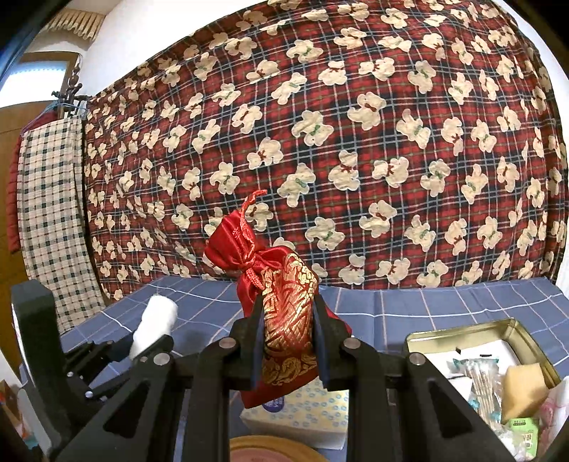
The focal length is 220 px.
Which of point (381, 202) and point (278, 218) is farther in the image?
point (278, 218)

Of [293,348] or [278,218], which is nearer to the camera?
[293,348]

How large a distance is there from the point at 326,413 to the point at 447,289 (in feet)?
1.307

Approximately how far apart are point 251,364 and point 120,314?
510 millimetres

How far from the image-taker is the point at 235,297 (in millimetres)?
461

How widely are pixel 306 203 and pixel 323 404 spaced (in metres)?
0.344

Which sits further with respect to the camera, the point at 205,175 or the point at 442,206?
the point at 205,175

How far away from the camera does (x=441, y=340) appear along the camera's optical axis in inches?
8.28

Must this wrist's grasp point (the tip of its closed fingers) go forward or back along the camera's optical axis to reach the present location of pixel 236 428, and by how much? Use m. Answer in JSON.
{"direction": "forward", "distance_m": 0.037}

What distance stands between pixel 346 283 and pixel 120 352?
435 mm

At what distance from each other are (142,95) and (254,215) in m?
0.553

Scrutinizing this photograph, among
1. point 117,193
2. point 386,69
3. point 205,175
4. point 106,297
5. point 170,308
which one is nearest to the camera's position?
point 170,308

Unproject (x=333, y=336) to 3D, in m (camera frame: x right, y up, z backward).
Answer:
(0.019, -0.038, -0.083)

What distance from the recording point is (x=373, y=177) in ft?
1.210

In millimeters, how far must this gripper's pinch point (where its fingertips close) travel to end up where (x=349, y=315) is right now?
270

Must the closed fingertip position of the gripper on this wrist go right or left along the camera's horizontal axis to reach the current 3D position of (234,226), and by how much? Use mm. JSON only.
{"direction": "left", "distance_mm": 32}

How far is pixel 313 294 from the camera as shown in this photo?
0.356 feet

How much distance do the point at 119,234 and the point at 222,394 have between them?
874mm

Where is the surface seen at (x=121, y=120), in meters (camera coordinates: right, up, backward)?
(-0.575, 0.431, -0.499)

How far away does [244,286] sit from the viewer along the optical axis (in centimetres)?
12.3

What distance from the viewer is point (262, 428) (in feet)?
0.457

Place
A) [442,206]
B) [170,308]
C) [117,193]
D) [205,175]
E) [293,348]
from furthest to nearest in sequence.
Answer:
[117,193] → [205,175] → [442,206] → [170,308] → [293,348]

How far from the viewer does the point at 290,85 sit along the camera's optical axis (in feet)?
1.167

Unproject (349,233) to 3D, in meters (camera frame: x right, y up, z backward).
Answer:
(0.122, 0.022, -0.416)

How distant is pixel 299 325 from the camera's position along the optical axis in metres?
0.100

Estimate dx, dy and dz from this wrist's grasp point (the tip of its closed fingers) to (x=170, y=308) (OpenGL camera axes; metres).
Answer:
(-0.121, -0.028, -0.065)

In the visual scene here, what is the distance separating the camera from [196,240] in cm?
51.7
